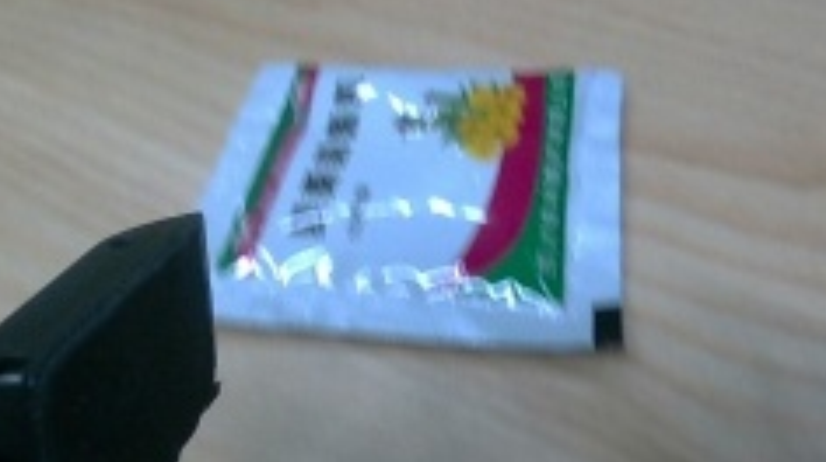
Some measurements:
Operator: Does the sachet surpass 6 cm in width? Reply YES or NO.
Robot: YES.
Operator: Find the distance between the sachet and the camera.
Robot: Approx. 14.6 cm.
